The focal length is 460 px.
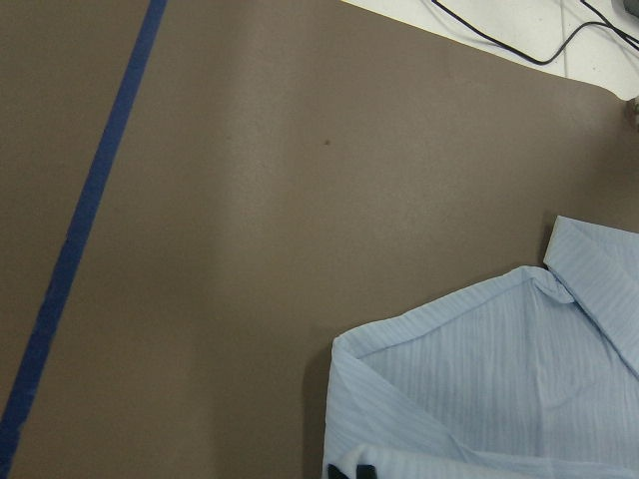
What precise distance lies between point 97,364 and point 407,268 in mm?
174

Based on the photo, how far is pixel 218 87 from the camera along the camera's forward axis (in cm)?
28.2

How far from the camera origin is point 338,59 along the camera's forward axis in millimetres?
314

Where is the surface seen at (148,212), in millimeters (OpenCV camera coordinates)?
(-91, -16, 247)

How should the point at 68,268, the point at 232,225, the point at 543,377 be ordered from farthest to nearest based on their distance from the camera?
1. the point at 543,377
2. the point at 232,225
3. the point at 68,268

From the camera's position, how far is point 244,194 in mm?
265

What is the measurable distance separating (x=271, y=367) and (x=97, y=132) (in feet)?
0.518

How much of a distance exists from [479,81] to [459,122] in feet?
0.145

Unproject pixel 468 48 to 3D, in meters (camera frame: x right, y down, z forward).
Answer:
(0.113, -0.148, 0.353)

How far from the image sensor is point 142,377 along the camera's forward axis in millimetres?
222

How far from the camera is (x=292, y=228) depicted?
26.7 centimetres

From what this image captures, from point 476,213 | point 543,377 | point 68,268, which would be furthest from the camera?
point 476,213

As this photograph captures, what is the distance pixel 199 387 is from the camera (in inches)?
8.95

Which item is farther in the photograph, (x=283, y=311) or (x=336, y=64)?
(x=336, y=64)

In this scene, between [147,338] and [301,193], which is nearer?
[147,338]

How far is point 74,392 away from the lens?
21.2cm

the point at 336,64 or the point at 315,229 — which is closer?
the point at 315,229

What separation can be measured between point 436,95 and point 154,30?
0.191 meters

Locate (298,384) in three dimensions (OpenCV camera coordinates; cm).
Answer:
(-1.1, 7.4, 24.1)

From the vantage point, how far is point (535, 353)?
0.940ft

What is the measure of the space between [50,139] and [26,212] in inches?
1.66

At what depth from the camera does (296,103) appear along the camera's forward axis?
0.294 meters

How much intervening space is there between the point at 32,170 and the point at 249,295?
0.419 ft
